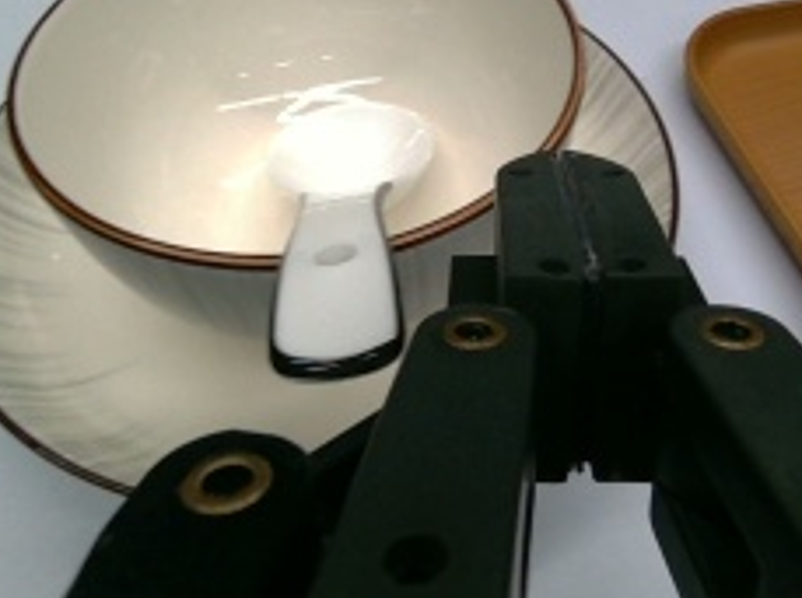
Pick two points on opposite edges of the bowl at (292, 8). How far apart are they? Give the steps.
Real size ≈ 11.4 cm
Opposite edges: (12, 127), (580, 37)
Size in the image = √((580 - 12)² + (127 - 37)²) = 575 px
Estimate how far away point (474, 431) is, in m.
0.06
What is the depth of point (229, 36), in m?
0.19
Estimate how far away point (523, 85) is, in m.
0.18
